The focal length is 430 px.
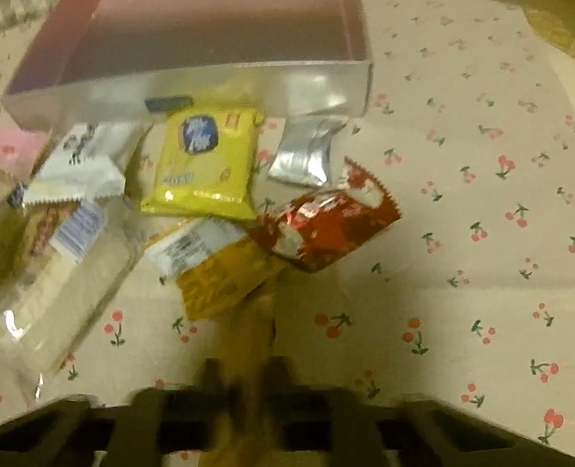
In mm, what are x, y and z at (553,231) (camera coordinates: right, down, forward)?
(163, -4, 228)

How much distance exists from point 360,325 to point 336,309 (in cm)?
1.4

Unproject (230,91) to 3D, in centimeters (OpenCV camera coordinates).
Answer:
(-3.4, -8.8, 25.6)

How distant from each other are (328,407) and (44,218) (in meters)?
0.21

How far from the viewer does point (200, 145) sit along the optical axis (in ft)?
0.79

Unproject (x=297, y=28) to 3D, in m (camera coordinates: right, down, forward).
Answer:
(0.011, -0.167, 0.325)

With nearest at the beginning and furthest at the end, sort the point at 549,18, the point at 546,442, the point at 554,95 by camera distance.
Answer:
the point at 546,442
the point at 554,95
the point at 549,18

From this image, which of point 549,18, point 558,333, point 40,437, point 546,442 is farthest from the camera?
point 549,18

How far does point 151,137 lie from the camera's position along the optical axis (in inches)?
10.87

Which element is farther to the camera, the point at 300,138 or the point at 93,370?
the point at 300,138

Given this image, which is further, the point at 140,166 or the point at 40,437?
the point at 140,166

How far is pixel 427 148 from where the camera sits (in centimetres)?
26.0

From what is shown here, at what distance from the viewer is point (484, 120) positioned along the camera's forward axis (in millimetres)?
270

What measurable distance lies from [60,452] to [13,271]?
21.0 cm

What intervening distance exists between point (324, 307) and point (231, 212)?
69mm

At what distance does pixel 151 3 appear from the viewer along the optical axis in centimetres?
36.3

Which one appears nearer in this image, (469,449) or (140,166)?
(469,449)

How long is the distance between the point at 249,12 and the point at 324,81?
0.15 meters

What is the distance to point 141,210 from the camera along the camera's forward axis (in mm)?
227

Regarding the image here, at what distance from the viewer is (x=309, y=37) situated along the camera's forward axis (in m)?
0.32

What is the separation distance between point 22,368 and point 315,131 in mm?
220

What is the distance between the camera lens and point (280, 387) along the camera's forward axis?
0.332 feet

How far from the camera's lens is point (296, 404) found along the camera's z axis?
0.09 meters
